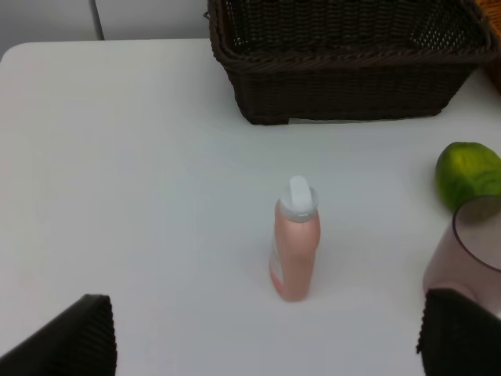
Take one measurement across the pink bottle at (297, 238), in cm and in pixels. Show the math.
True size ≈ 3.5 cm
Endpoints: (274, 236), (319, 241)
Size in pixels = √((319 − 274)² + (241 − 236)²) = 45 px
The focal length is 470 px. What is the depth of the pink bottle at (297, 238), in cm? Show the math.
Depth = focal length × true size / size in pixels = 470 × 3.5 / 45 = 36.6 cm
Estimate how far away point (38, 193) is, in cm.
46.8
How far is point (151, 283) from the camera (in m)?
0.410
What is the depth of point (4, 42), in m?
0.659
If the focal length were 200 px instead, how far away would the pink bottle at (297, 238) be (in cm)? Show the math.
Depth = focal length × true size / size in pixels = 200 × 3.5 / 45 = 15.6 cm
